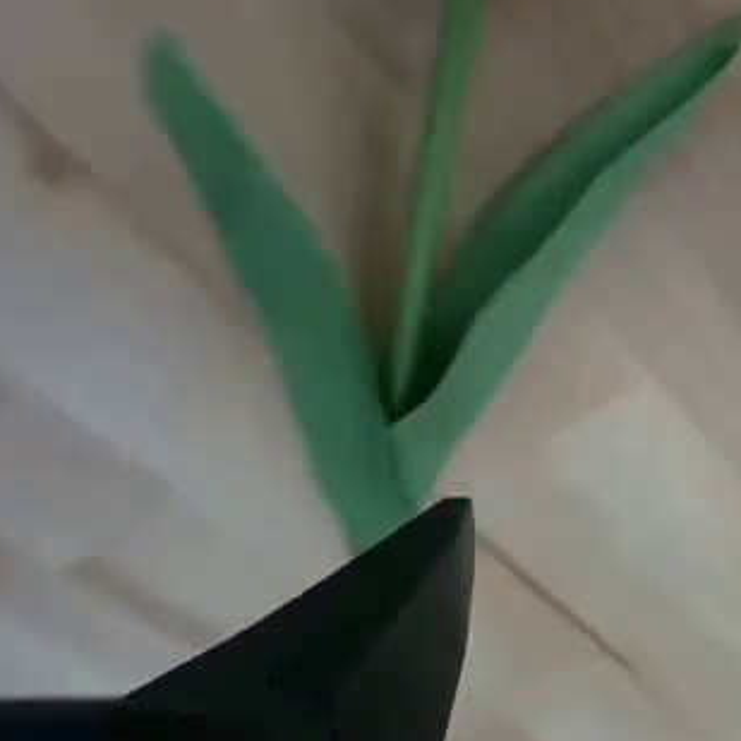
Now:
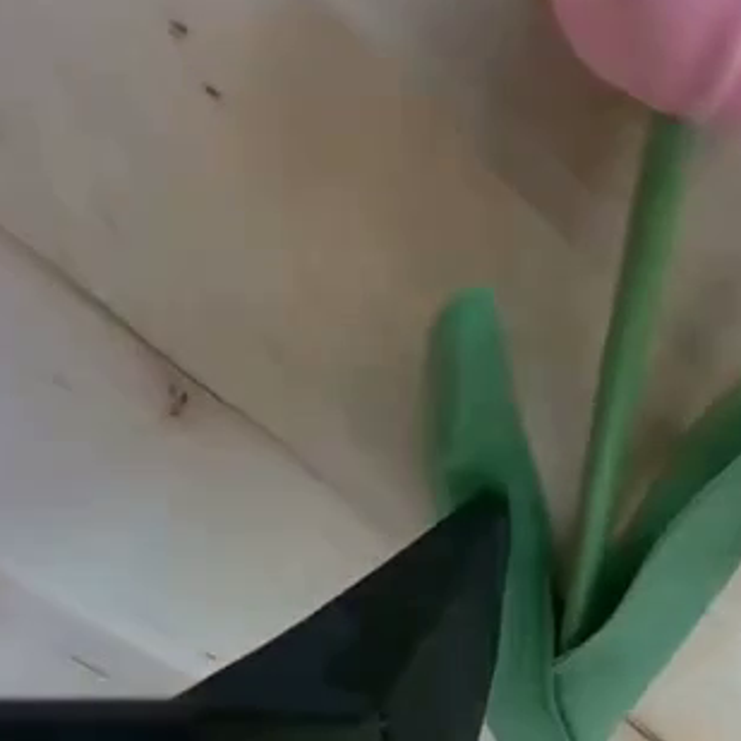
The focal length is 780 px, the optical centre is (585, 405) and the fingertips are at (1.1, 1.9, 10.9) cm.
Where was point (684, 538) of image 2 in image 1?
[492, 320]
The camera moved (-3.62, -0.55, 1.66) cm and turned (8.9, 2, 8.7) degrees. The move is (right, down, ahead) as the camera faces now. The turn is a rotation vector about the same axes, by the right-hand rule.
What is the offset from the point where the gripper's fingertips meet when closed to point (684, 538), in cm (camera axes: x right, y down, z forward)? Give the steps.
Match in image 1: (492, 320)
Lens distortion: small
Without the rotation = (492, 320) rotated by (-8.9, -2, -8.7) degrees = (462, 458)
Disparity in x = 462 - 684 = -222 px
Pixels from centre = 462 - 585 = -123 px
Depth = (focal length · move right - pixels from centre · move ahead) / disparity = (780 · (-3.62) - (-123) · 1.66) / (-222) = (-2823.6 - (-204.18)) / (-222) = -2619.42 / (-222) = 11.8 cm
Right of the camera = (x - centre x) · depth / focal length = (684 - 585) · 11.8 / 780 = 1.5 cm
Down from the camera = (y - centre y) · depth / focal length = (538 - 405) · 11.8 / 780 = 2.0 cm
Offset = (right, down, depth) - fingertips = (1.5, 2.0, 11.8) - (1.1, 1.9, 10.9) = (0.4, 0.1, 0.9) cm
Would the fingertips close on that exact spot? maybe
